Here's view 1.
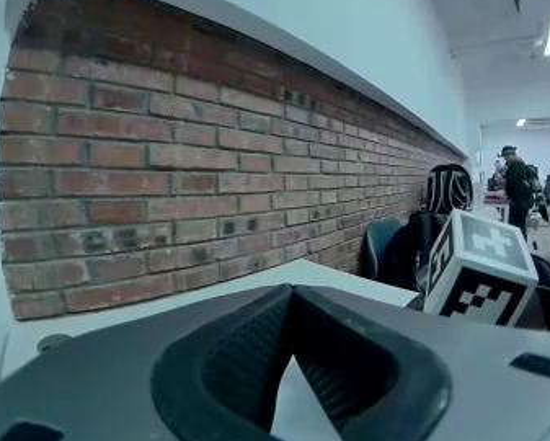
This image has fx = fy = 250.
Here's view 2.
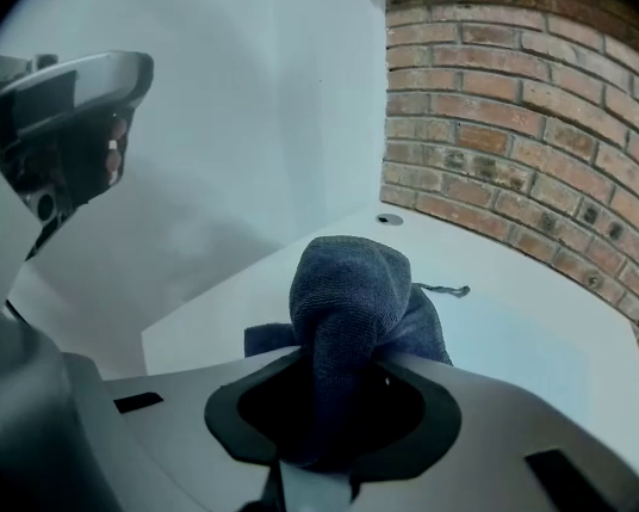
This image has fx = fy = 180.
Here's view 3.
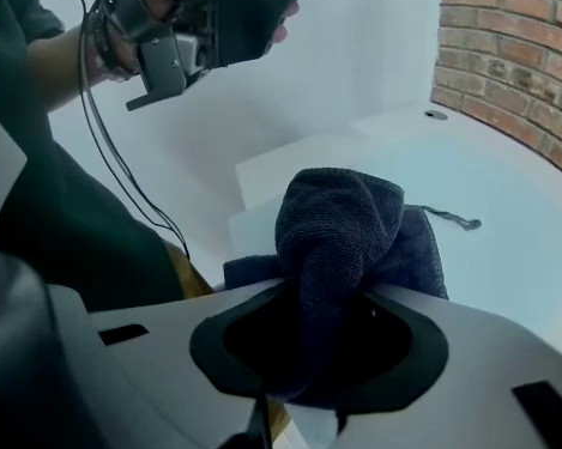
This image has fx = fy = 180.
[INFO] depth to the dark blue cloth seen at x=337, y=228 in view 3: 3 inches.
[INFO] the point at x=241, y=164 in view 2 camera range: 10 inches.
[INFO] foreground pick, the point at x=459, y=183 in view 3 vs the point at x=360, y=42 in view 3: The point at x=459, y=183 in view 3.
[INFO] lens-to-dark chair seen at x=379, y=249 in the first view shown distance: 47 inches.
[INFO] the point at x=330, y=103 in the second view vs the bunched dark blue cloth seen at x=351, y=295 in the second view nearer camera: The bunched dark blue cloth seen at x=351, y=295 in the second view.
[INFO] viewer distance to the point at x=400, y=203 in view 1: 62 inches.
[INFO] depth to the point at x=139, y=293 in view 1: 21 inches.
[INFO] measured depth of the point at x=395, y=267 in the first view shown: 42 inches.
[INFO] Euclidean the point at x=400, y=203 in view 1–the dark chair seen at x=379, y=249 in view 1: 22 inches.
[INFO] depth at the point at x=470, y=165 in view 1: 142 inches.
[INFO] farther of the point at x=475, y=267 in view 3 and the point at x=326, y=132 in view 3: The point at x=326, y=132 in view 3.
